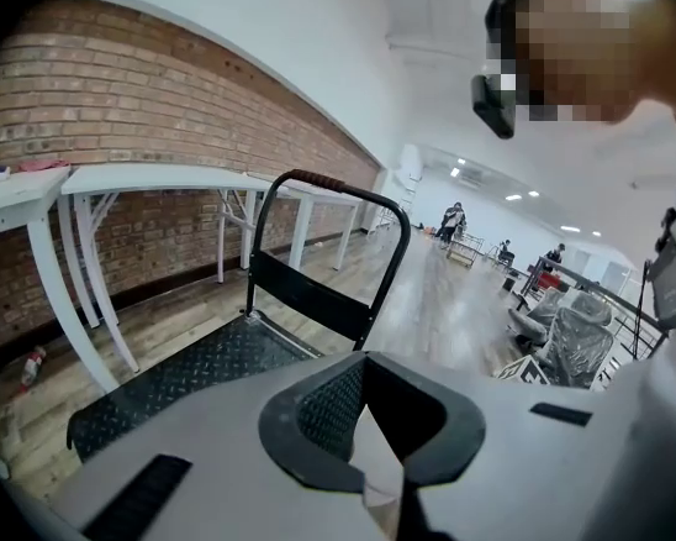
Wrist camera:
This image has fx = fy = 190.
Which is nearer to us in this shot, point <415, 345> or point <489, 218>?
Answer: point <415, 345>
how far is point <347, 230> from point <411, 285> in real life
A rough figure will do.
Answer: roughly 1.0 m
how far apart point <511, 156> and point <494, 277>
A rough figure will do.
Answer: roughly 3.0 m
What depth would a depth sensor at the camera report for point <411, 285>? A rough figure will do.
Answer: roughly 2.1 m
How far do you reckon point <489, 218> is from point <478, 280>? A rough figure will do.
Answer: roughly 1.9 m
